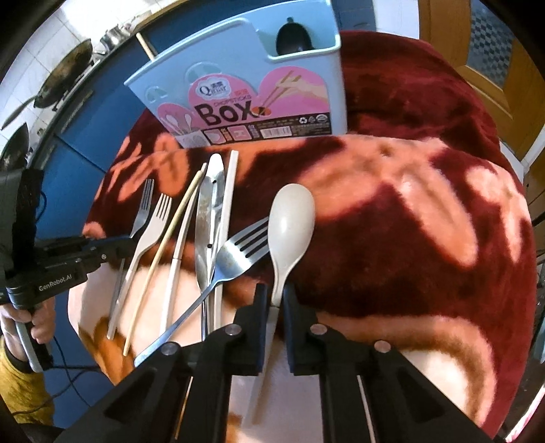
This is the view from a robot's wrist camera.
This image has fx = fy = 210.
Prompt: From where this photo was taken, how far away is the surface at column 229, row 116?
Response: approximately 0.152m

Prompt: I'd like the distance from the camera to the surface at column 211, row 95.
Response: approximately 0.132m

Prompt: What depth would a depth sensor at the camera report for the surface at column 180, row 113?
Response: approximately 0.156m

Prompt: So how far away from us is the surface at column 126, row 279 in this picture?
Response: approximately 0.166m

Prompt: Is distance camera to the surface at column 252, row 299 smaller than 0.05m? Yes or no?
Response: no

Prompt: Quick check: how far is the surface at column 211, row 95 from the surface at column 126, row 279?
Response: approximately 0.184m

